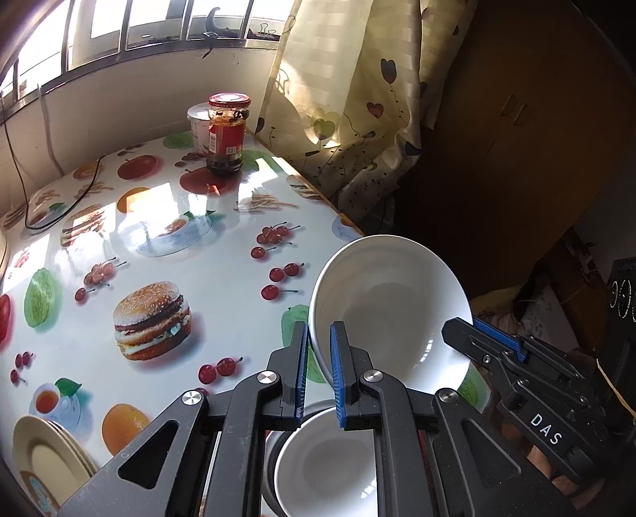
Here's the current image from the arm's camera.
Question: Of the spot at 264,61 and the spot at 107,249, which has the smaller depth?
Answer: The spot at 107,249

Question: Which would the camera see as farther away: the spot at 205,288 or the spot at 299,278?
Answer: The spot at 299,278

Question: Work out how far the spot at 502,191 is from the camera's viewpoint. No need to be exact.
Answer: 645 millimetres

Question: Let me know the depth of the spot at 228,138. No need to be exact.
Answer: 321 millimetres

Question: How far do you reckon the spot at 472,224 is from the spot at 205,288? No need to be exact.
Answer: 904 millimetres

Question: distance camera the spot at 472,224
No need to be exact.
Answer: 776 millimetres

